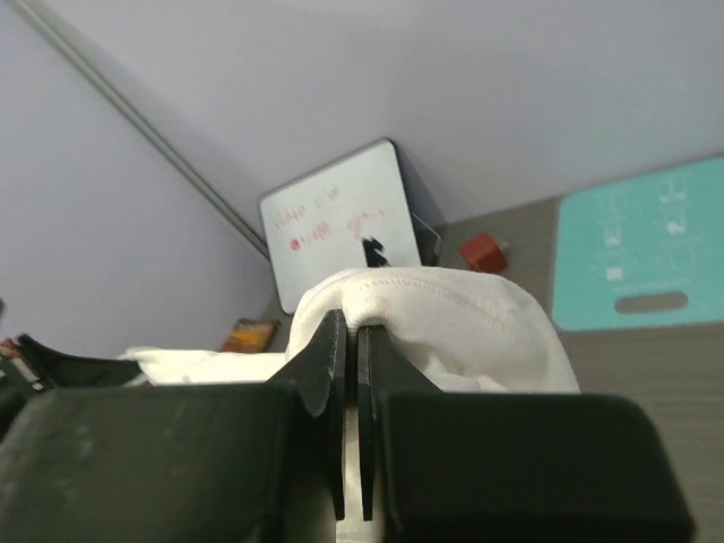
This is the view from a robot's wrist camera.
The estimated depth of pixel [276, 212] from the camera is 104.8 centimeters.
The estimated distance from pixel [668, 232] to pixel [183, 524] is 75.2 centimeters.
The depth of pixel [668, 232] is 62.9 centimeters.
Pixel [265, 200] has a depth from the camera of 106.7 centimeters.
